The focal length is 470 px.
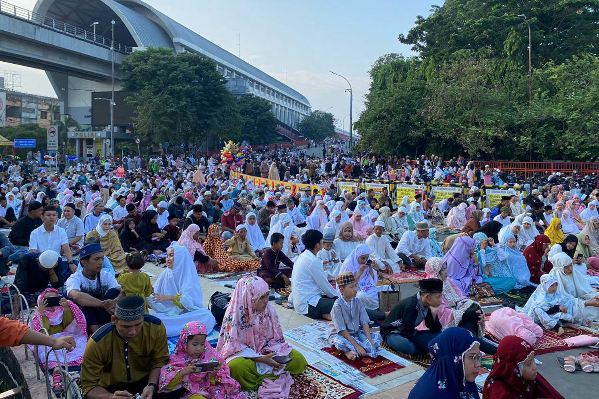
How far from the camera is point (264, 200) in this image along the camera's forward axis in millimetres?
13008

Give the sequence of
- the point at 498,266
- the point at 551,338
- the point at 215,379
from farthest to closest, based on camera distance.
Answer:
1. the point at 498,266
2. the point at 551,338
3. the point at 215,379

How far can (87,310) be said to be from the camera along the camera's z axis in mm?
4285

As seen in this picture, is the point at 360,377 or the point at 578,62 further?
the point at 578,62

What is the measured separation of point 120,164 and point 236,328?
26.5 metres

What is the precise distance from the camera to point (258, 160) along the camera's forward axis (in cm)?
2889

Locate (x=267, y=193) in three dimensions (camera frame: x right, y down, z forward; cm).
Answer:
(-90, -17, 1318)

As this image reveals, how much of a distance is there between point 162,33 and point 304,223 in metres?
41.9

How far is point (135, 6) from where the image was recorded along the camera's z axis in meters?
44.9

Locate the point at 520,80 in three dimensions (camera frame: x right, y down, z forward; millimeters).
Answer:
(9682, -5240, 20688)

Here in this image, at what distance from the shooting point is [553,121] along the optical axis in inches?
757

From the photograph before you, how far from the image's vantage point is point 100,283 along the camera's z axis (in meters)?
4.48

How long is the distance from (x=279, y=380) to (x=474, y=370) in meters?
1.63

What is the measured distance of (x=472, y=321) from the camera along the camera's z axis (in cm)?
443

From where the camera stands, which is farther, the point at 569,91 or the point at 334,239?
the point at 569,91

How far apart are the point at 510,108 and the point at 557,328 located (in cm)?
1721

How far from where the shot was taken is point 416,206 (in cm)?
1118

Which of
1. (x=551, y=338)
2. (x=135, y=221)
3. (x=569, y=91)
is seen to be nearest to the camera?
(x=551, y=338)

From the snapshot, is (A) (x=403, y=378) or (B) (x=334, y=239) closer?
(A) (x=403, y=378)

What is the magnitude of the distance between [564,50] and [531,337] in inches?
897

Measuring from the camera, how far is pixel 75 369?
404 cm

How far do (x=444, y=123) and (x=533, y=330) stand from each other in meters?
17.8

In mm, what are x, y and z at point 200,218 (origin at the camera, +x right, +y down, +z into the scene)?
(-1998, 387, 9516)
